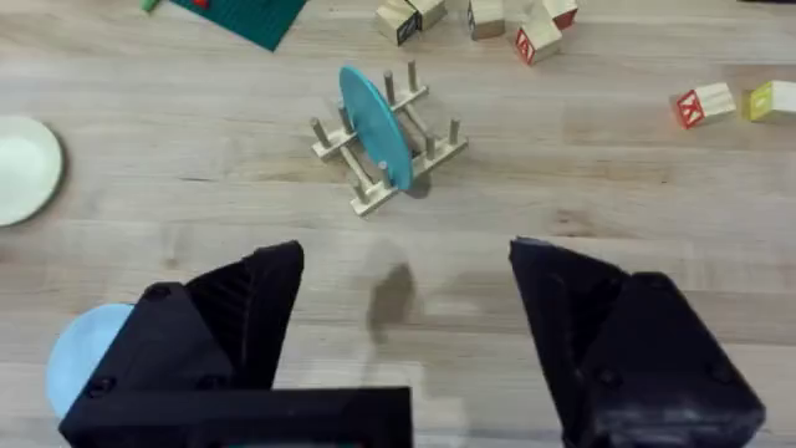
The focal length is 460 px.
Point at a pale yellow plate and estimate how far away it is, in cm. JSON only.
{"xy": [31, 156], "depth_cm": 46.4}
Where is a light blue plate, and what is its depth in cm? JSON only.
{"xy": [374, 122], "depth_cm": 37.5}
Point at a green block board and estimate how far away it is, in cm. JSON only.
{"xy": [258, 19], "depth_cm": 48.7}
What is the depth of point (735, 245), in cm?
42.4
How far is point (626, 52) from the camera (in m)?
0.47
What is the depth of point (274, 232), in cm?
44.1
